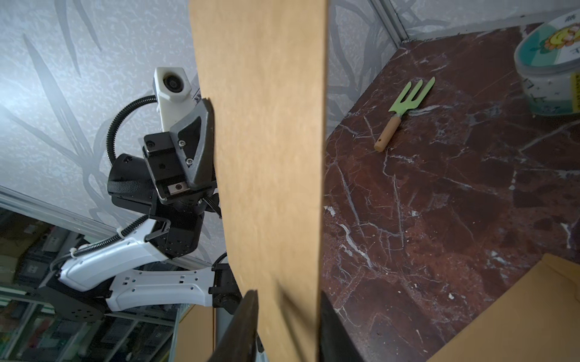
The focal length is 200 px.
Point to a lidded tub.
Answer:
(549, 68)

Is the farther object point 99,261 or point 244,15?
point 99,261

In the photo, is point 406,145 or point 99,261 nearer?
point 99,261

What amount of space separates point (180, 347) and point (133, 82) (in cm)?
80.7

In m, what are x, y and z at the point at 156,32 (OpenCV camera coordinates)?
(-0.309, -0.341, 0.497)

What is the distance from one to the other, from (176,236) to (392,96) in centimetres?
57.3

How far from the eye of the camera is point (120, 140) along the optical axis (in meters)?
0.57

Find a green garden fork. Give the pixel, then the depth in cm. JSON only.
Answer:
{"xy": [405, 106], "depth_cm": 46.7}

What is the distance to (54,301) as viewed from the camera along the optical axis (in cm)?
32.5

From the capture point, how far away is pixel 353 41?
620 mm

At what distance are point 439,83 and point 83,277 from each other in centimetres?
75.5

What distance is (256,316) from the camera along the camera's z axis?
0.08 m

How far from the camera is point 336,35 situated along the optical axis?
0.60 meters

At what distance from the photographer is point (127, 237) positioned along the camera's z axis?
0.32 meters

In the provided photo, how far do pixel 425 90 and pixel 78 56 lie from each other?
31.60 inches

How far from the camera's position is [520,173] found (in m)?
0.28

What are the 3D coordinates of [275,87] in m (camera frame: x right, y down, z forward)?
(-0.003, -0.029, 0.067)

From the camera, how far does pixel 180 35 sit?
1.677 ft

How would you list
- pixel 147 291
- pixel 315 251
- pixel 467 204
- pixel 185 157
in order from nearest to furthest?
pixel 315 251 < pixel 185 157 < pixel 467 204 < pixel 147 291
